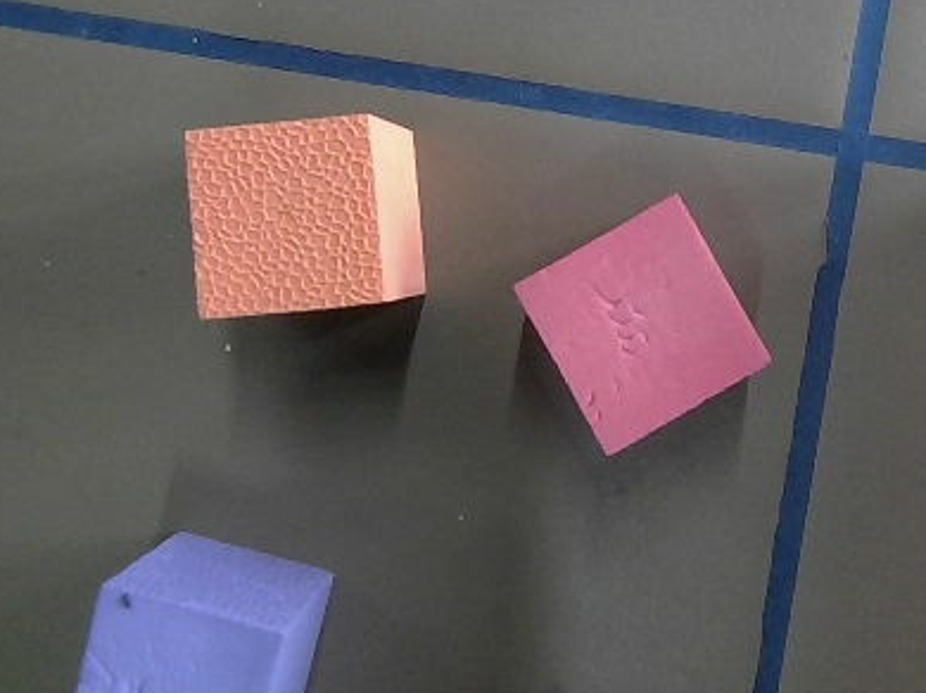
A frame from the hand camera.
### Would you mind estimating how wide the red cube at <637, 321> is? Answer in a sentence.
A gripper closing on the red cube at <637, 321> needs an opening of about 5.9 cm.

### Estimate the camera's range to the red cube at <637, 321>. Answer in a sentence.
The picture puts the red cube at <637, 321> at a depth of 34.0 cm.

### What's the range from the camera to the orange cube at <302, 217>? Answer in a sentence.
Relative to the camera, the orange cube at <302, 217> sits at a depth of 34.3 cm.

